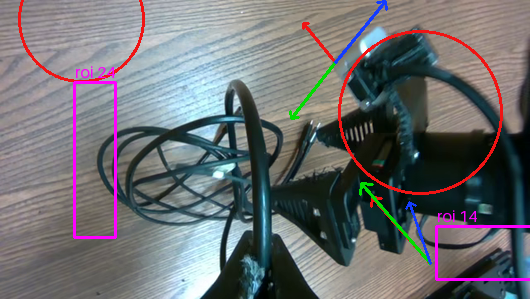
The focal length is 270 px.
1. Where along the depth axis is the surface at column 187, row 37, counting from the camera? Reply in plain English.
It's roughly 30.9 cm from the lens.
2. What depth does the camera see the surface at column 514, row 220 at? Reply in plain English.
Around 14.0 cm.
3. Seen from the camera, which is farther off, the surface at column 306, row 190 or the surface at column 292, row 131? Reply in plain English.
The more distant is the surface at column 292, row 131.
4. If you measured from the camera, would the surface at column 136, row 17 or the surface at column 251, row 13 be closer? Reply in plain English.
The nearer one is the surface at column 136, row 17.
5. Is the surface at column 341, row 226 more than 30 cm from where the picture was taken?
no
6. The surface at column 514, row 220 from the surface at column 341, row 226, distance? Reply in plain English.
I'd say 8.9 cm.
